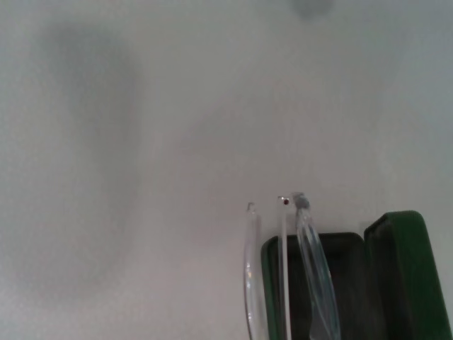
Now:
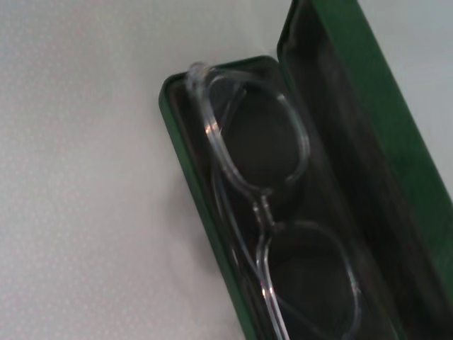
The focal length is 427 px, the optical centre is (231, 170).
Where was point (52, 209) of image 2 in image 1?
[165, 321]
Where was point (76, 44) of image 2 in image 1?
[212, 195]
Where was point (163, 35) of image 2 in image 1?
[278, 197]
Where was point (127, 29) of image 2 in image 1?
[252, 188]
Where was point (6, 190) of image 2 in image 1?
[139, 299]
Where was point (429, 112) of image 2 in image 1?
out of view
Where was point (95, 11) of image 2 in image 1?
[232, 171]
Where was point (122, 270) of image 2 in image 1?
out of view
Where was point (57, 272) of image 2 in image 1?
out of view
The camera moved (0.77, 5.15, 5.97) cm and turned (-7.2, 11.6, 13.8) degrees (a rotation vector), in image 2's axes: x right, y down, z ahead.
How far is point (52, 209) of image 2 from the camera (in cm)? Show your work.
Same point in image 1: (165, 321)
Lens distortion: small
Without the rotation = (165, 321) rotated by (7.2, -11.6, -13.8) degrees = (110, 290)
Parallax in y = 290 - 209 = 81 px
Pixels from centre = 290 - 170 = 120 px
Depth = (focal length * move down - pixels from centre * move ahead) / parallax = (427 * 5.15 - 120 * 5.97) / 81 = (2199.05 - 716.4) / 81 = 1482.65 / 81 = 18.3 cm
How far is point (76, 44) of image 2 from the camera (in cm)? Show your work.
Same point in image 1: (212, 195)
Lens distortion: small
Without the rotation = (212, 195) rotated by (7.2, -11.6, -13.8) degrees = (124, 156)
Parallax in y = 156 - 44 = 112 px
Pixels from centre = 156 - 170 = -14 px
Depth = (focal length * move down - pixels from centre * move ahead) / parallax = (427 * 5.15 - (-14) * 5.97) / 112 = (2199.05 - (-83.58)) / 112 = 2282.63 / 112 = 20.4 cm
